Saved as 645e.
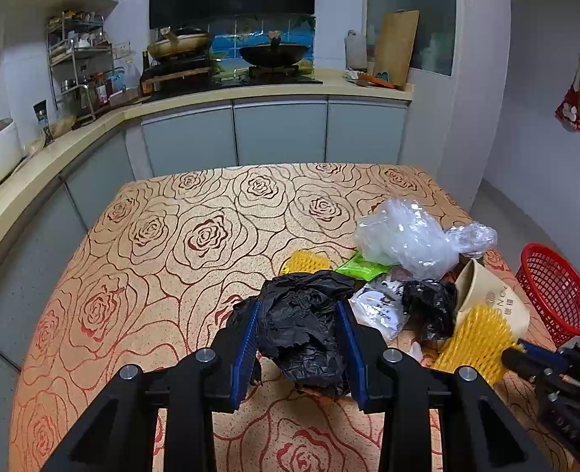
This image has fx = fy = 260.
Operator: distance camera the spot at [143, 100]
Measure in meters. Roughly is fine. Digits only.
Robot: 0.88
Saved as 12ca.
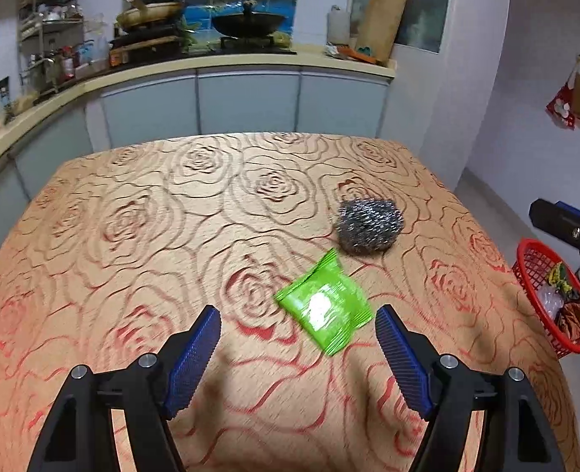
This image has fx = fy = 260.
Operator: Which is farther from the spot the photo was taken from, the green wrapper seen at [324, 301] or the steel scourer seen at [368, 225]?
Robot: steel scourer
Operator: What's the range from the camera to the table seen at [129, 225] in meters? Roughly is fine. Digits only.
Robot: 0.23
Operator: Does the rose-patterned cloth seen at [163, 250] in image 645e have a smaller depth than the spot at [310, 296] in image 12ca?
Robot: no
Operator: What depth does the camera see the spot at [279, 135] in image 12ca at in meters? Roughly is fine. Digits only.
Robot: 0.39
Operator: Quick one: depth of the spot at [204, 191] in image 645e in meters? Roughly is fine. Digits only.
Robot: 0.42
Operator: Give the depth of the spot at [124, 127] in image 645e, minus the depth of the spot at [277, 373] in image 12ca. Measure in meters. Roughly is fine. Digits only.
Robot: 0.64
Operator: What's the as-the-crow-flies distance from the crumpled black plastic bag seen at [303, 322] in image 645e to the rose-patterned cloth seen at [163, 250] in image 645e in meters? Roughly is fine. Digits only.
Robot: 0.27
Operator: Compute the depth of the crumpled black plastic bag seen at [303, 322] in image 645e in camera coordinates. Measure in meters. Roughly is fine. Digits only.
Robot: 0.10
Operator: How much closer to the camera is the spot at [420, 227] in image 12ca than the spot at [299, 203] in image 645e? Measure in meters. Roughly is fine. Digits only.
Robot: 0.13
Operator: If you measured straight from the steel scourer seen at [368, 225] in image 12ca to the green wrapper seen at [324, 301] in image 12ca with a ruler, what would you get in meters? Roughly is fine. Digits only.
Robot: 0.07
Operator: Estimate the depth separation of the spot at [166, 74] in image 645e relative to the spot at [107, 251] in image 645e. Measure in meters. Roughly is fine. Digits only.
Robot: 0.51
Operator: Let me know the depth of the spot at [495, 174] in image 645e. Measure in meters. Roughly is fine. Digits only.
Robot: 1.74
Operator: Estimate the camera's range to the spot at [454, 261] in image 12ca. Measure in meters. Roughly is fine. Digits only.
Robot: 0.22
